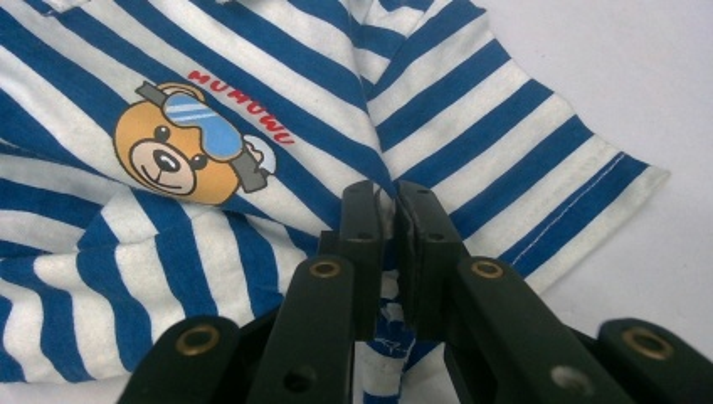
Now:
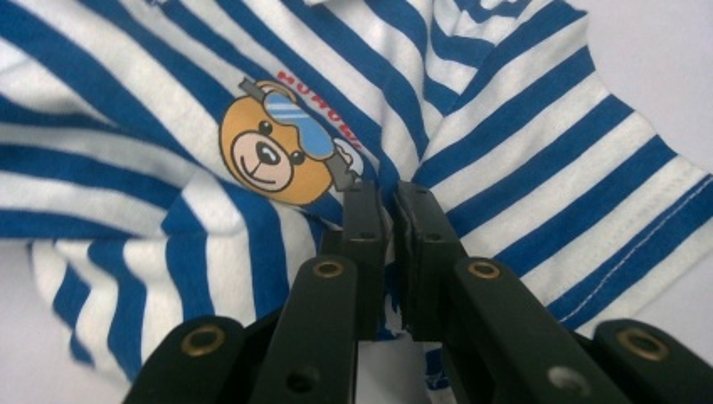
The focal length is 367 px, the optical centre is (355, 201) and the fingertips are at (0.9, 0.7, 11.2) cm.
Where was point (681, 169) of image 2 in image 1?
[597, 147]
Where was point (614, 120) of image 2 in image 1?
[534, 102]
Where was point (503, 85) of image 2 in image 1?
[415, 78]
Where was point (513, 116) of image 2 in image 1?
[425, 108]
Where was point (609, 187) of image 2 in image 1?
[526, 167]
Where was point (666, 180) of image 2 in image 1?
[582, 159]
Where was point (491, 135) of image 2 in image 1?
[404, 125]
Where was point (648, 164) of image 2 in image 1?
[565, 143]
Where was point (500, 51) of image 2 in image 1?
[410, 44]
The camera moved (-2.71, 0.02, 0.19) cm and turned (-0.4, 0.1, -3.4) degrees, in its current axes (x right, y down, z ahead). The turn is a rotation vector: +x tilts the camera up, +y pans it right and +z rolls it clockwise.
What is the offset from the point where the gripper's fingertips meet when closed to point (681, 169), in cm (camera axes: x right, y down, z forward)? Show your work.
Match in image 1: (597, 147)
Lens distortion: small
Corrected for the turn = (597, 147) rotated by (0.4, -0.1, 3.4) degrees = (599, 159)
Shift in x = 599 - 681 = -82 px
Pixels from centre = 599 - 355 = 244 px
Depth = (focal length * move right - pixels from centre * move ahead) / shift = (367 * (-2.71) - 244 * 0.19) / (-82) = (-994.57 - 46.36) / (-82) = -1040.93 / (-82) = 12.7 cm
Right of the camera = (x - centre x) * depth / focal length = (681 - 355) * 12.7 / 367 = 11.3 cm
Down from the camera = (y - centre y) * depth / focal length = (169 - 201) * 12.7 / 367 = -1.1 cm
From the fingertips = (right, down, depth) - fingertips = (11.3, -1.1, 12.7) - (0.9, 0.7, 11.2) = (10.4, -1.8, 1.5) cm
Would closing now pinch that exact spot? no
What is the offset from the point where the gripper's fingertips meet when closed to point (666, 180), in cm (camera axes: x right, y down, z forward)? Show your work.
Match in image 1: (582, 159)
Lens distortion: small
Corrected for the turn = (582, 159) rotated by (0.4, -0.1, 3.4) degrees = (583, 170)
Shift in x = 583 - 666 = -83 px
Pixels from centre = 583 - 355 = 228 px
Depth = (focal length * move right - pixels from centre * move ahead) / shift = (367 * (-2.71) - 228 * 0.19) / (-83) = (-994.57 - 43.32) / (-83) = -1037.89 / (-83) = 12.5 cm
Right of the camera = (x - centre x) * depth / focal length = (666 - 355) * 12.5 / 367 = 10.6 cm
Down from the camera = (y - centre y) * depth / focal length = (180 - 201) * 12.5 / 367 = -0.7 cm
From the fingertips = (right, down, depth) - fingertips = (10.6, -0.7, 12.5) - (0.9, 0.7, 11.2) = (9.7, -1.4, 1.3) cm
Would closing now pinch that exact spot? no
